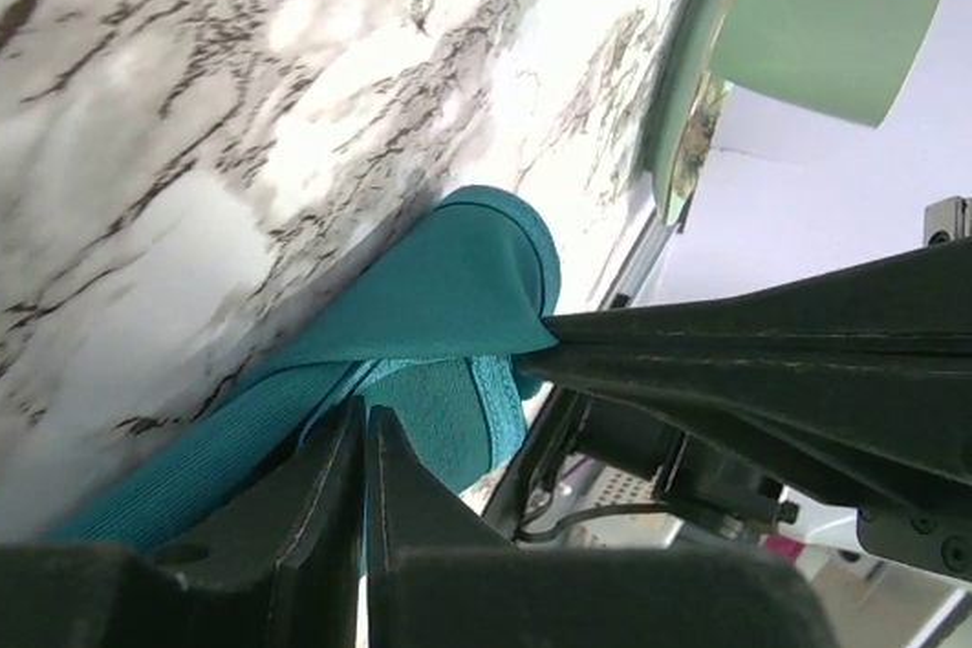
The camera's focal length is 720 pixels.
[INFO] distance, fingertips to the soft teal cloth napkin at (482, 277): 39 mm.
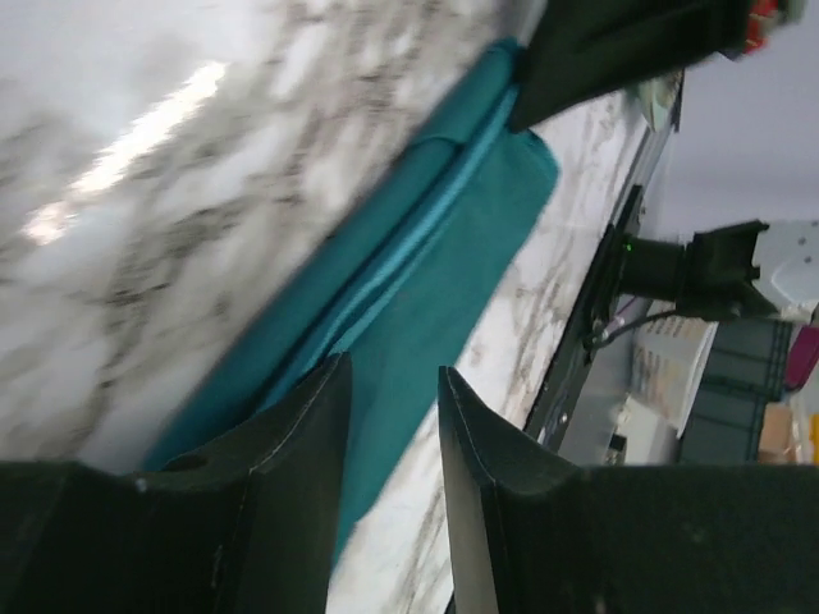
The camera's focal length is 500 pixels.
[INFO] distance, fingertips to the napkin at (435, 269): 56 mm.
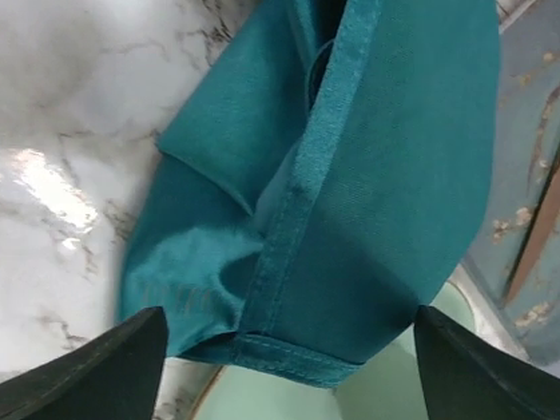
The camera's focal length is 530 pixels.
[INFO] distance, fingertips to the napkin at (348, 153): 49 mm.
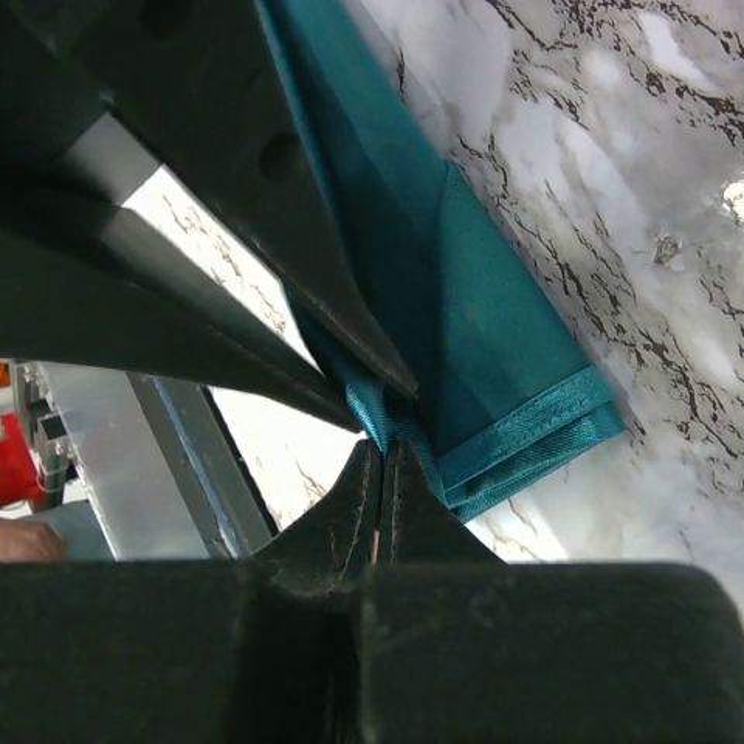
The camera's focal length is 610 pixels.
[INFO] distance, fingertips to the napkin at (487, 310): 45 mm.
